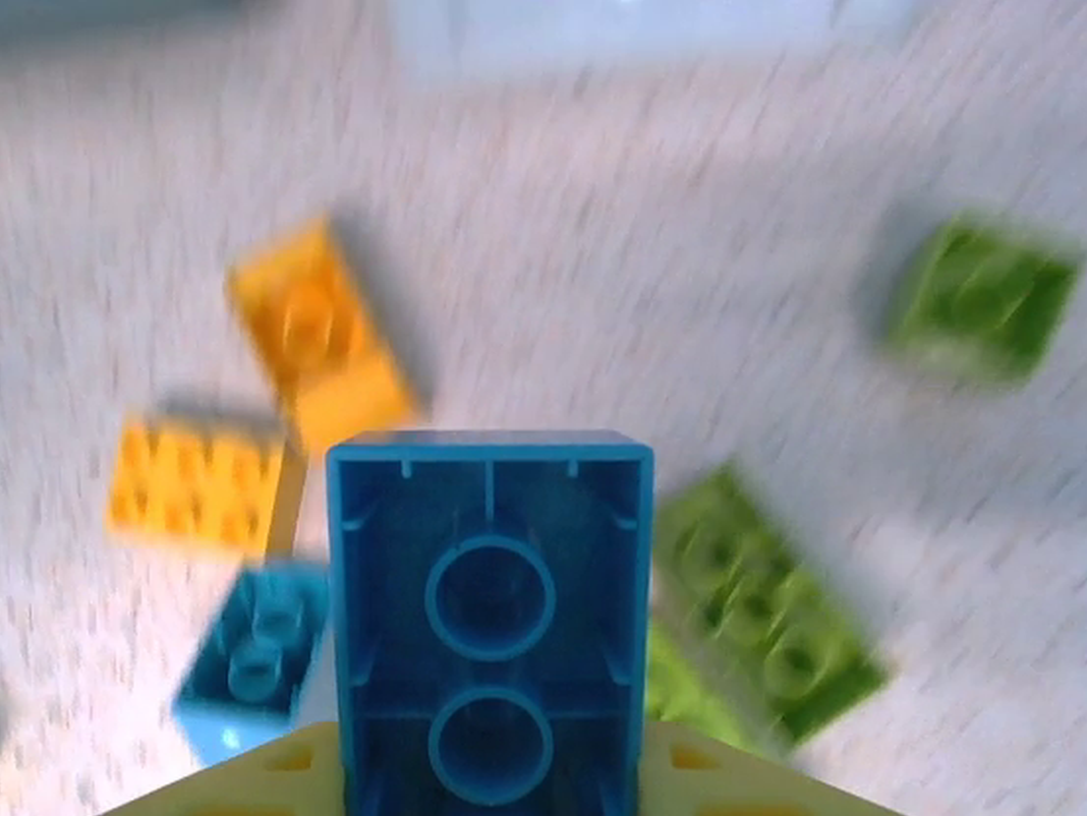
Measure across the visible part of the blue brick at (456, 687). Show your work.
True size ≈ 2.9 cm
Edges: (339, 687), (641, 687)
Size in the image = 641 - 339 = 302 px
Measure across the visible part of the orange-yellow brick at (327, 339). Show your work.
True size ≈ 3.1 cm
Edges: (266, 370), (370, 318)
Size in the image = √((370 - 266)² + (370 - 318)²) = 116 px
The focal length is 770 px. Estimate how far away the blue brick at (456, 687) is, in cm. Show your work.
Depth = focal length · true size / size in the image = 770 · 2.9 / 302 = 7.4 cm
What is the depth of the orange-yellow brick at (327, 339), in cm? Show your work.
Depth = focal length · true size / size in the image = 770 · 3.1 / 116 = 20.6 cm
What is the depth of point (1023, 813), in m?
0.192
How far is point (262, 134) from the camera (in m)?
0.229
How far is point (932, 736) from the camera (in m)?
0.196
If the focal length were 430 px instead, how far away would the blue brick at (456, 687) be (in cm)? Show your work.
Depth = focal length · true size / size in the image = 430 · 2.9 / 302 = 4.1 cm
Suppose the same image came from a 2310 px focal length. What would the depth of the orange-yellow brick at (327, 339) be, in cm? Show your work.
Depth = focal length · true size / size in the image = 2310 · 3.1 / 116 = 61.7 cm
